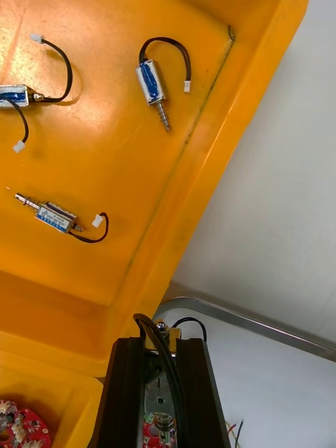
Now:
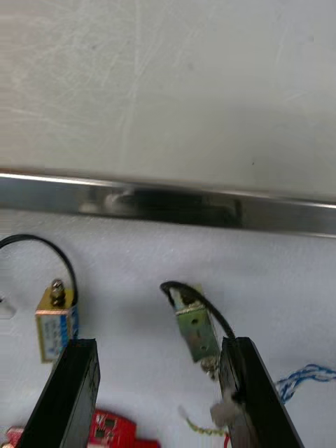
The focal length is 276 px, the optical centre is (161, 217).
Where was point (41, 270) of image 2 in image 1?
[188, 331]
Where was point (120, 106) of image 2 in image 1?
[244, 280]
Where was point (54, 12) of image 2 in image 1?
[237, 247]
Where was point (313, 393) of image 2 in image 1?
[273, 415]
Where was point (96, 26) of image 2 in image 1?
[248, 255]
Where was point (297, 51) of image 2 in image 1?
[307, 279]
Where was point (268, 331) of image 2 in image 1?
[264, 379]
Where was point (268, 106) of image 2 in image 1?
[293, 293]
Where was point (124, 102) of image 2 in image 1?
[246, 280]
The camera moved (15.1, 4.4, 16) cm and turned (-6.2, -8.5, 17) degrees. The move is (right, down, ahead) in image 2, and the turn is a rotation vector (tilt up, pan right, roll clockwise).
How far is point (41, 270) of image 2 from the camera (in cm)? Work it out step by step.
Same point in image 1: (188, 331)
Lens distortion: small
Without the rotation = (188, 331) rotated by (6.2, 8.5, -17) degrees = (256, 282)
Shift in x = 256 - 41 = 215 px
Pixels from centre = 256 - 161 = 95 px
Depth = (focal length · move right - pixels from centre · move ahead) / shift = (276 · 15.1 - 95 · 16) / 215 = (4167.6 - 1520) / 215 = 2647.6 / 215 = 12.3 cm
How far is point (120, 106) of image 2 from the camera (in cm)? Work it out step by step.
Same point in image 1: (244, 280)
Lens distortion: small
Without the rotation = (244, 280) rotated by (6.2, 8.5, -17) degrees = (300, 218)
Shift in x = 300 - 120 = 180 px
Pixels from centre = 300 - 161 = 139 px
Depth = (focal length · move right - pixels from centre · move ahead) / shift = (276 · 15.1 - 139 · 16) / 180 = (4167.6 - 2224) / 180 = 1943.6 / 180 = 10.8 cm
